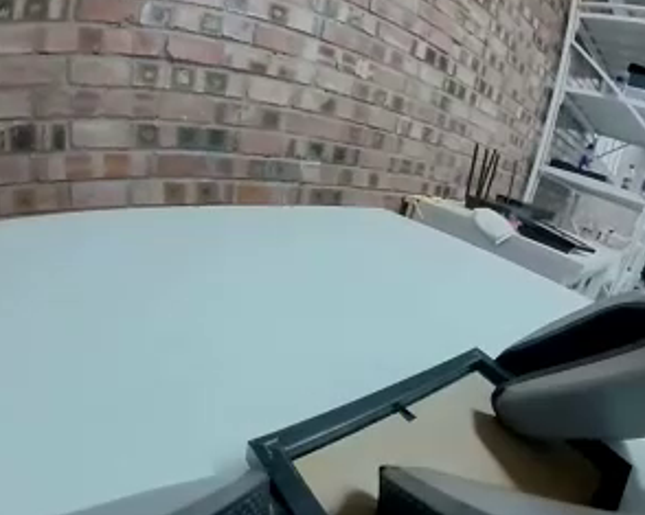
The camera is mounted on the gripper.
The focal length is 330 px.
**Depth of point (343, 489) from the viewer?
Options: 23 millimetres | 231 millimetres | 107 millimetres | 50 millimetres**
107 millimetres

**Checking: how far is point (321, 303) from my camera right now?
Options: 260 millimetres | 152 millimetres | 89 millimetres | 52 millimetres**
260 millimetres

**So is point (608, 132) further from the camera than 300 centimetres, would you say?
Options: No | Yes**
No

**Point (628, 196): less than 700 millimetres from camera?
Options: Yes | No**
No

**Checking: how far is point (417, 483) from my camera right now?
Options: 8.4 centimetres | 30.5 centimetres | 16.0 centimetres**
8.4 centimetres

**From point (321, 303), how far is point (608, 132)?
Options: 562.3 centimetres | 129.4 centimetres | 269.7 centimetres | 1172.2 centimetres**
269.7 centimetres

